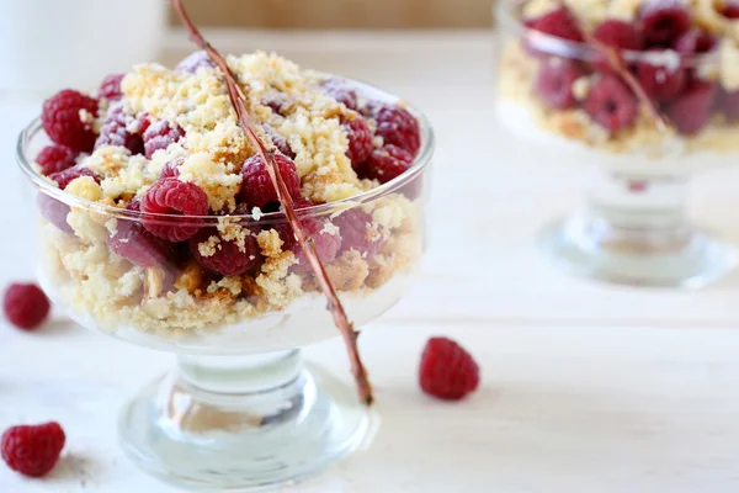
Depth reading at the glass pedestal base located at (243, 423) in cm?
48.9cm
How far should the jaws open to grab the dessert in glass located at (228, 252) in cm?
12.0cm
How long is the glass pedestal base located at (243, 423) in actual size in cm?
7.5cm
